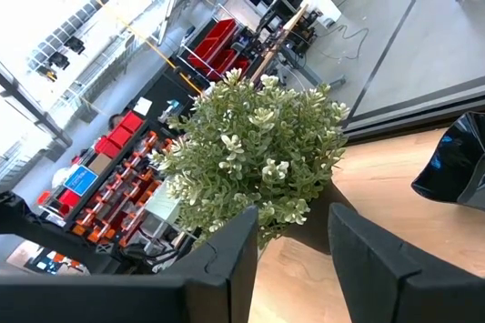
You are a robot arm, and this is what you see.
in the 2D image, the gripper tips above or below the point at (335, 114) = below
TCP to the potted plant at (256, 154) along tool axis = 13.9 centimetres
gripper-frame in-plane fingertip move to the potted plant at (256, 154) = 1.6 centimetres to the left and 2.3 centimetres down
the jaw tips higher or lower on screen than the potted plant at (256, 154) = lower
